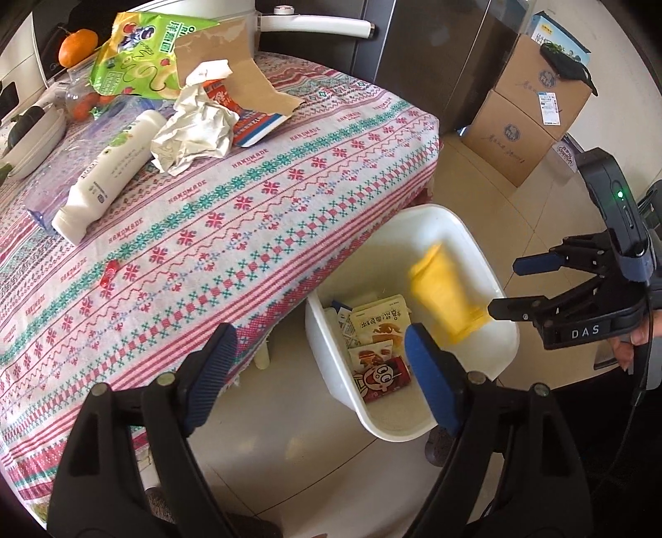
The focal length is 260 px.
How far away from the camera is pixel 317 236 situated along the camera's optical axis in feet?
0.637

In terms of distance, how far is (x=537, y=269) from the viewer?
180 millimetres

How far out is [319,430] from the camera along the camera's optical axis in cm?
38.1

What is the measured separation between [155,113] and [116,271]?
0.171 metres

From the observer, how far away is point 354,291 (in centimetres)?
43.6

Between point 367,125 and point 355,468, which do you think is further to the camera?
point 355,468

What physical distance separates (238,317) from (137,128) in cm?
21.9

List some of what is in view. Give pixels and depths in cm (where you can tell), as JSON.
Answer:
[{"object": "yellow packet", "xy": [447, 298]}, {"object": "dish", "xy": [29, 137]}, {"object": "white bin", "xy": [468, 244], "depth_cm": 28.6}, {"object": "white bottle", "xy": [108, 174]}, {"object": "patterned cloth", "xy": [207, 215], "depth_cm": 19.7}, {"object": "red cartoon can", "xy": [383, 379], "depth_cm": 34.0}]

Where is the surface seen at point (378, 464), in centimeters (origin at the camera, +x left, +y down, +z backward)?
(-11.0, 38.3, -35.7)

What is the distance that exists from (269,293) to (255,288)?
1.1 centimetres

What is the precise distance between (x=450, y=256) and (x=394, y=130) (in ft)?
0.592

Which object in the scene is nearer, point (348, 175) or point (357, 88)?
point (348, 175)

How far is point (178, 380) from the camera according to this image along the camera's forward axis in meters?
0.068

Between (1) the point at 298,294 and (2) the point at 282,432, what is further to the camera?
(2) the point at 282,432

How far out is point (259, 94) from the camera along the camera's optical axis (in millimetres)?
283

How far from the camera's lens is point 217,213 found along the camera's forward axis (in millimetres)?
199

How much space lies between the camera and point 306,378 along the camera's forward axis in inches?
16.58

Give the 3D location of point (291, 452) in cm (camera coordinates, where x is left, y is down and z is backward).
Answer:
(5.1, 33.9, -35.6)
